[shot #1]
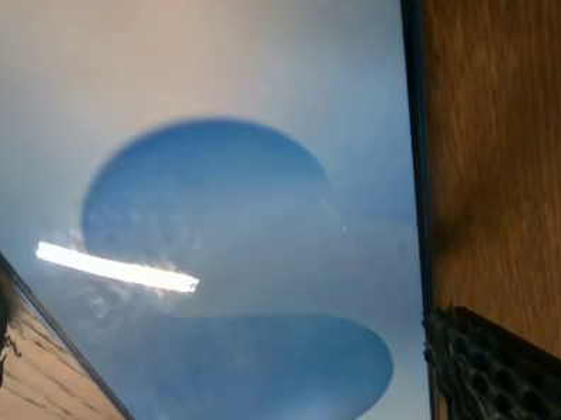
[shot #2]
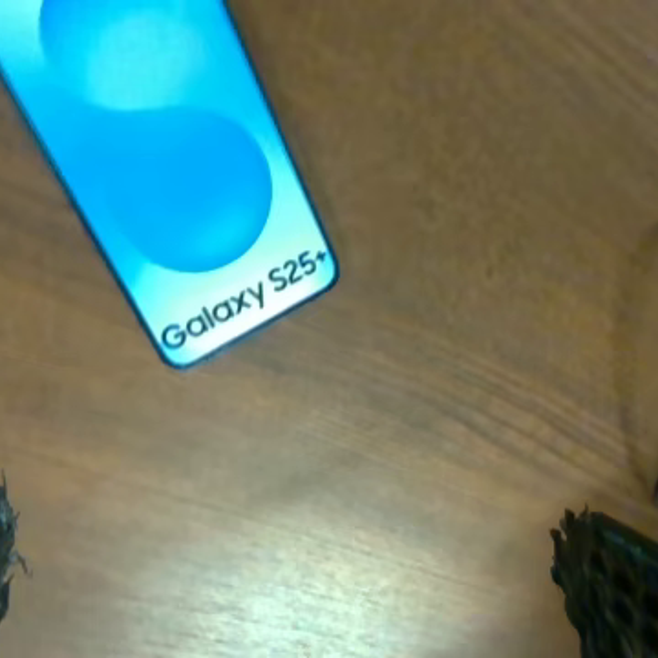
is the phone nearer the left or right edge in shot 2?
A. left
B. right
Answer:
A. left
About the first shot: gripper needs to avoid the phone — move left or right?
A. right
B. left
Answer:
A. right
